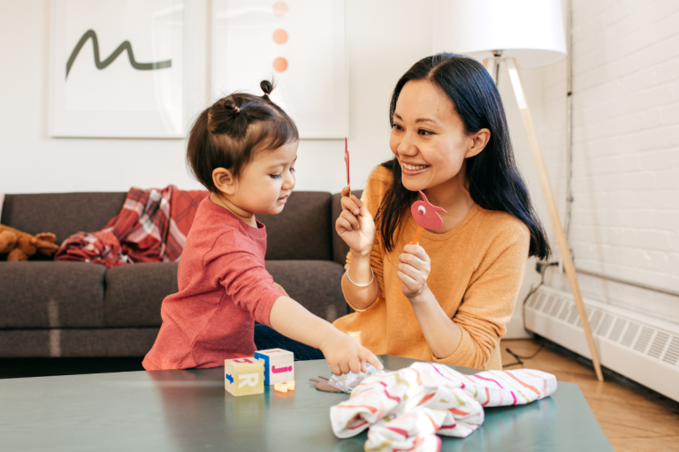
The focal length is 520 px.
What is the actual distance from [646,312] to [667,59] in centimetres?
109

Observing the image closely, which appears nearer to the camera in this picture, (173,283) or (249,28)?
(173,283)

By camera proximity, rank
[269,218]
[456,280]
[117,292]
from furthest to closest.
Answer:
[269,218] → [117,292] → [456,280]

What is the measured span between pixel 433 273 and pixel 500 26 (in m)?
1.53

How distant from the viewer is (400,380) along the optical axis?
63cm

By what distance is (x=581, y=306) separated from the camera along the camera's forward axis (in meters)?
2.44

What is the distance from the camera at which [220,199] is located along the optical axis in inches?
42.0

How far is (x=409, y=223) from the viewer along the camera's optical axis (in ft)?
4.22

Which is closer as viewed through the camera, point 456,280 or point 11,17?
point 456,280

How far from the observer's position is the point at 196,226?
101 centimetres

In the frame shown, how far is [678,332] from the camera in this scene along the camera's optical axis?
79.0 inches

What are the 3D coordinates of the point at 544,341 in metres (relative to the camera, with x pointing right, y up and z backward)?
(1.23, -0.69, -3.14)

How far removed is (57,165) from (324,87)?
5.68 ft

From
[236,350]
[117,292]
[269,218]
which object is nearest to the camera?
[236,350]

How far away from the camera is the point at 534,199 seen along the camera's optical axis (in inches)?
128

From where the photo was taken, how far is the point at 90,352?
2289 millimetres

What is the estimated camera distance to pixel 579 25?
285cm

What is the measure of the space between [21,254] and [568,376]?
274cm

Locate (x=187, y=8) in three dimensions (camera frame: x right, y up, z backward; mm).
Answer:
(-946, 1359, -3262)

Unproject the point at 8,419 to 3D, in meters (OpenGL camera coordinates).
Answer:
(-0.43, -0.25, -0.68)

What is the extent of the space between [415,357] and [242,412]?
577mm

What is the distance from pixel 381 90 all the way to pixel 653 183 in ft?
5.64

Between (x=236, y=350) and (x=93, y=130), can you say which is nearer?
(x=236, y=350)
